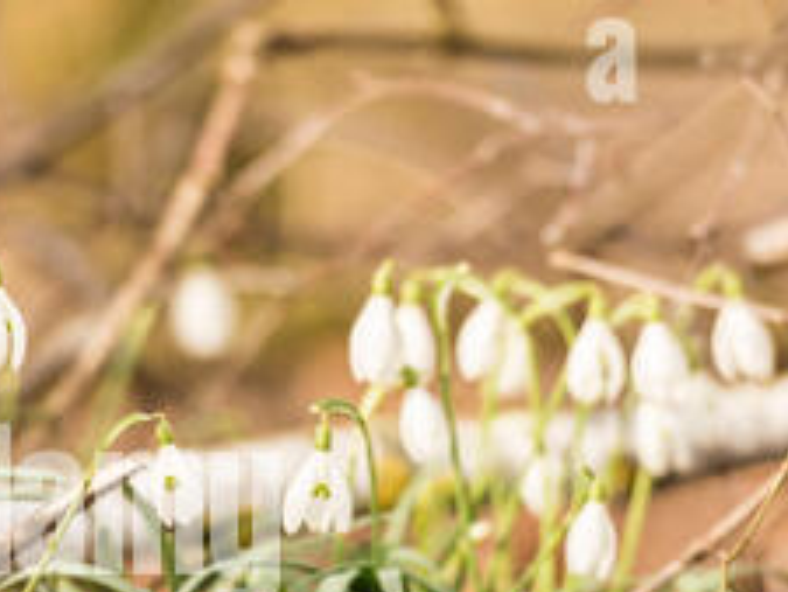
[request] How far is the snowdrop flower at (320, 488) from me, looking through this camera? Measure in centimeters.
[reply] 59.3 cm
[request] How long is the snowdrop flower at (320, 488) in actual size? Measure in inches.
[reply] 1.1 in
